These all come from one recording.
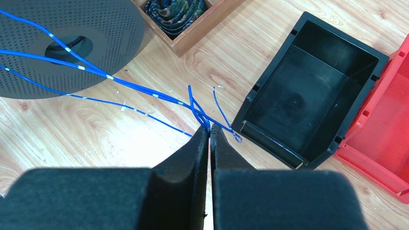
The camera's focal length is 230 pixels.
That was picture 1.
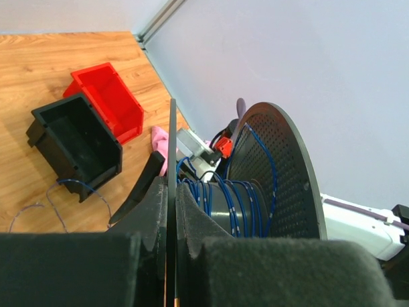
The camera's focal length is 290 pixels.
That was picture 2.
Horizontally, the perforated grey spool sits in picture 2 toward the right.
